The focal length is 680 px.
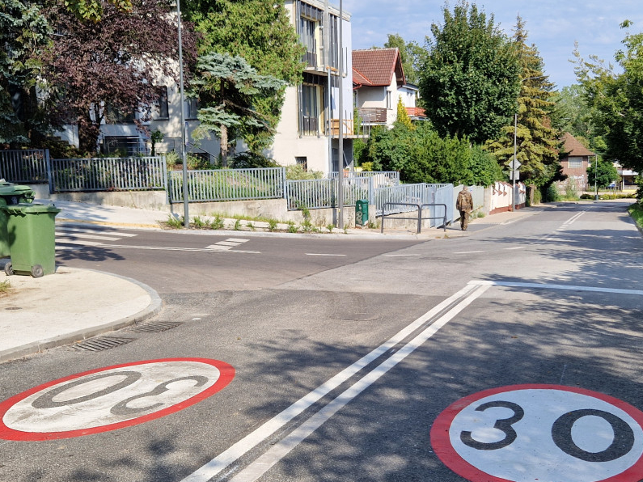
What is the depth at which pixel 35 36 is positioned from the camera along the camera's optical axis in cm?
2492

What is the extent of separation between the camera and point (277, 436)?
4903mm

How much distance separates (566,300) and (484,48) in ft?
123

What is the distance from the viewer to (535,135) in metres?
59.9

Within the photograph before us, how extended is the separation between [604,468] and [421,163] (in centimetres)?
3369

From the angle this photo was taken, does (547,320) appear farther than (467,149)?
No

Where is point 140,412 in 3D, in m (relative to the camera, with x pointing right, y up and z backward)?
(-1.48, -1.40, -5.51)

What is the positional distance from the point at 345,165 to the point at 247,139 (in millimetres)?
14792

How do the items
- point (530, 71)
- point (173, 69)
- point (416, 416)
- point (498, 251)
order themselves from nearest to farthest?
point (416, 416) → point (498, 251) → point (173, 69) → point (530, 71)

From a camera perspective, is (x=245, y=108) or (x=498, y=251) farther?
(x=245, y=108)

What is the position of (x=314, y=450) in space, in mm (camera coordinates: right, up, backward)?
(-50, -1451, -4620)

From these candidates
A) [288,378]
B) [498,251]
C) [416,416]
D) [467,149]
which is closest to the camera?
[416,416]

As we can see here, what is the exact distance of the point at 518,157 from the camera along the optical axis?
192 feet

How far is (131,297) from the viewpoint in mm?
10609

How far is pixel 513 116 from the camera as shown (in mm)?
54694

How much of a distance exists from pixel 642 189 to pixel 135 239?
170 ft

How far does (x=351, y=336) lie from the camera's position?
7.99 meters

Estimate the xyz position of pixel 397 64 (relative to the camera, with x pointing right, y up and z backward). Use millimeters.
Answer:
(6501, 15068, -58188)

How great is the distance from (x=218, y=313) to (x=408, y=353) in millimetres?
3428

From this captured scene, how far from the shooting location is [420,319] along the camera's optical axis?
8888 mm

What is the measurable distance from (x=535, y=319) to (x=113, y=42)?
71.2 feet

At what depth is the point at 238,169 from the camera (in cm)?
2786

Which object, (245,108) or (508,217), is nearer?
(245,108)
